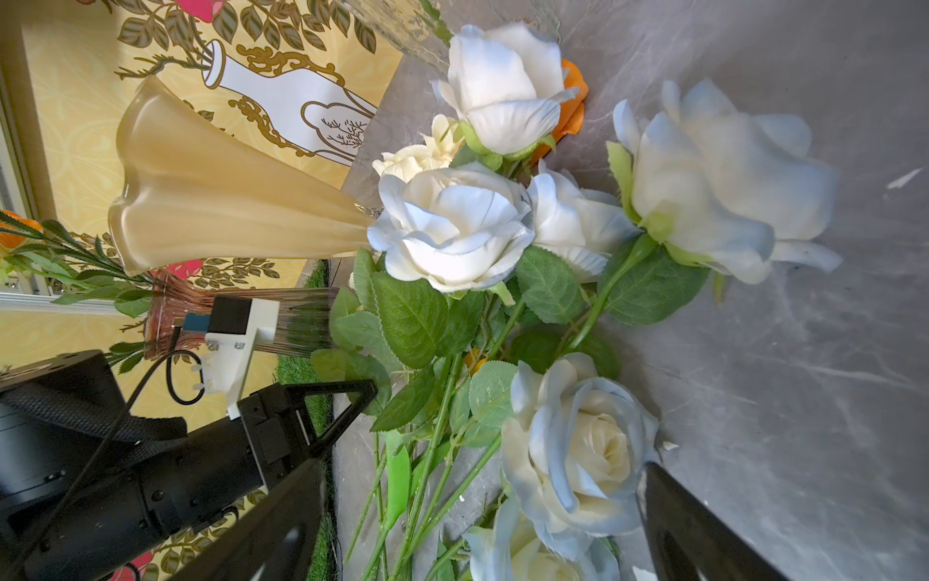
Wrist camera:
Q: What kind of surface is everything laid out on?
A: It is a grey, marble-patterned surface with pale veins.
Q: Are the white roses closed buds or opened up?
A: Mostly opened up
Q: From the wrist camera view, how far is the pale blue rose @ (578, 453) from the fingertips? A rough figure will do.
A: Distance is 69 mm.
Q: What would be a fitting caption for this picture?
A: Robot arm beside artificial roses
